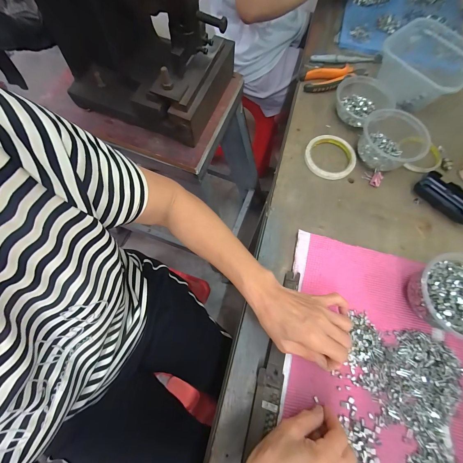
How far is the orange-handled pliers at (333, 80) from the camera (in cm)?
51.6
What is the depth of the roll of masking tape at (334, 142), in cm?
45.4
